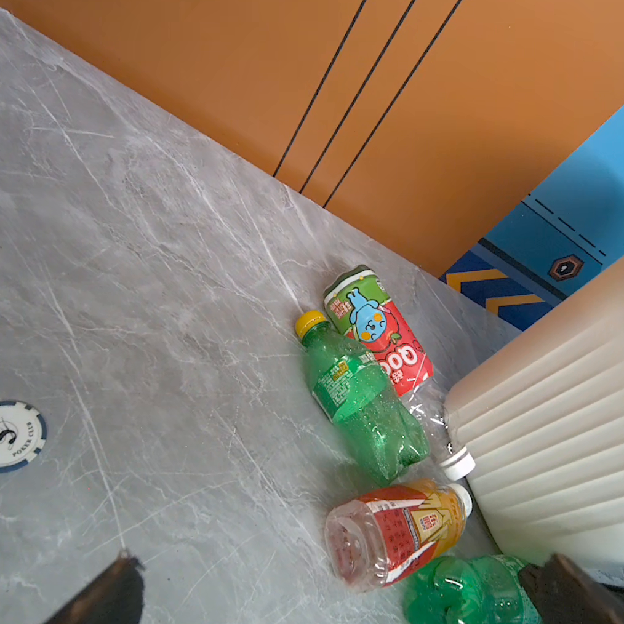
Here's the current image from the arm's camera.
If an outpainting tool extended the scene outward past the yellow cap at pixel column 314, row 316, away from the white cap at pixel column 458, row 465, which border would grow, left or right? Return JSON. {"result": "left"}
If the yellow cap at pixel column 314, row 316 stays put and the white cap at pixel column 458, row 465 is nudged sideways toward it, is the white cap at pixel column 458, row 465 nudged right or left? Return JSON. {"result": "left"}
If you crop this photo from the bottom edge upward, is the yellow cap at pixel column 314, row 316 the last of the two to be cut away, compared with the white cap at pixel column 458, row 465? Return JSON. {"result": "yes"}
